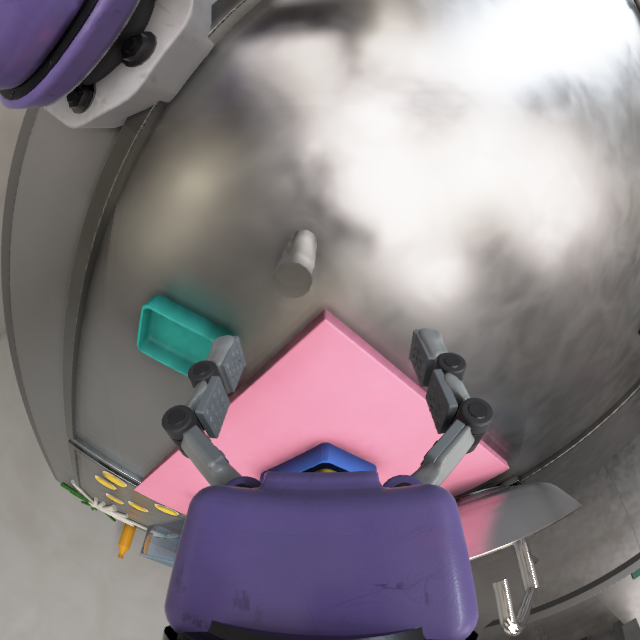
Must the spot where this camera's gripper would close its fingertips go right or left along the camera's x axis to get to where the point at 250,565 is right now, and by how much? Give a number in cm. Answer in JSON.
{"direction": "left", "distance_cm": 1.6}

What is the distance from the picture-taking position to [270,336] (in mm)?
241

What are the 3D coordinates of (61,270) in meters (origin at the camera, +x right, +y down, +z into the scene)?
(-0.286, -0.055, 0.204)

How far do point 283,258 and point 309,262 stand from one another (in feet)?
0.046

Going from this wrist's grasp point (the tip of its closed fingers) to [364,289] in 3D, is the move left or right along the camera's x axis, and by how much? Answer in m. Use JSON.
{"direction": "right", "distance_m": 0.032}

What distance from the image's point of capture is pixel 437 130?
14.6 centimetres

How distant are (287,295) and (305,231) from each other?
0.222ft

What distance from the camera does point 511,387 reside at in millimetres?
277

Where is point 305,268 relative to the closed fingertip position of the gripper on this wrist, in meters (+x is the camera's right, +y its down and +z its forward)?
(-0.010, -0.038, 0.002)

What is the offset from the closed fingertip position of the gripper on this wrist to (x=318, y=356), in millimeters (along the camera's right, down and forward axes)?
(-4, 18, 99)

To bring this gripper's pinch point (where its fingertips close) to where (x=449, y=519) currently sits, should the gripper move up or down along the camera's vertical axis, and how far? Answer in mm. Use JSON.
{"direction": "down", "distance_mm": 28}

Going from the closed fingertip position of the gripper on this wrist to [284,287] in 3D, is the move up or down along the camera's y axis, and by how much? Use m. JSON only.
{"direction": "up", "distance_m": 0.029}

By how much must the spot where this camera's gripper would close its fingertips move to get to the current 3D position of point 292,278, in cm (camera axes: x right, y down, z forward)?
(-1.7, -3.3, 0.5)

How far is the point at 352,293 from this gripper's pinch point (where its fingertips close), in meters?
0.096

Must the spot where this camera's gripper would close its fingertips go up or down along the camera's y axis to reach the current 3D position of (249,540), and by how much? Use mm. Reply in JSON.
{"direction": "down", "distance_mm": 31}

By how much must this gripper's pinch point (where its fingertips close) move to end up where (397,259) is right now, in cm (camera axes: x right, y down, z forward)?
(5.6, -5.9, 7.0)

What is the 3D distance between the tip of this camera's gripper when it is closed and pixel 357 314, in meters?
0.102

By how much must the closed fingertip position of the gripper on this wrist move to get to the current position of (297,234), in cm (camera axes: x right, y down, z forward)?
(-1.8, -7.1, 4.9)

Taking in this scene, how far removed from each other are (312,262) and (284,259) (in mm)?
18

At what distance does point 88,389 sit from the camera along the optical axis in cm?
30.7
